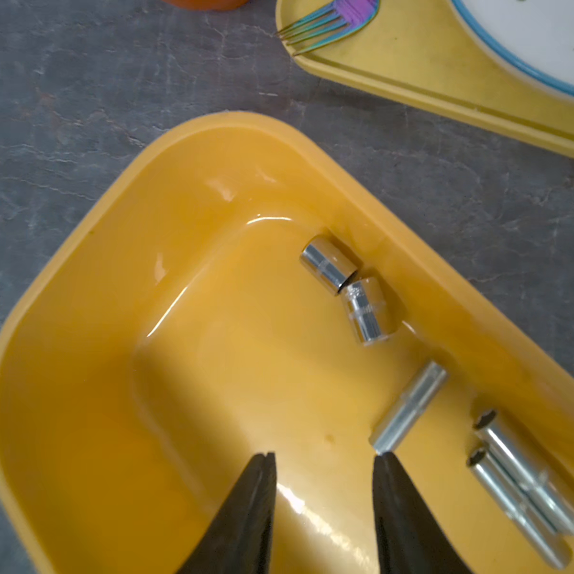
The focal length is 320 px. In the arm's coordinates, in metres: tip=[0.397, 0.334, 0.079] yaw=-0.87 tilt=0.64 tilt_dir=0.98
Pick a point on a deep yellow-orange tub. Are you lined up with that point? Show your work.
Deep yellow-orange tub: at (96, 373)
Spot straight below the gripper: (348, 419)
Error right in the picture ≈ -0.123 m
Error up in the picture ≈ 0.019 m
Picture right, in the arm's axes = (cos(yaw), sin(yaw)) = (cos(-0.87), sin(-0.87)) = (0.645, -0.764)
Picture up, in the arm's axes = (-sin(yaw), cos(yaw)) = (0.764, 0.645)
Move = error right * picture right + error up * picture up = -0.123 * (0.645, -0.764) + 0.019 * (0.764, 0.645) = (-0.065, 0.106) m
Goal = tip + move = (0.397, 0.334) + (-0.065, 0.106) = (0.332, 0.440) m
Distance to move = sqrt((-0.065)^2 + 0.106^2) = 0.124 m
Lined up (within 0.02 m)? 0.124 >= 0.02, so no
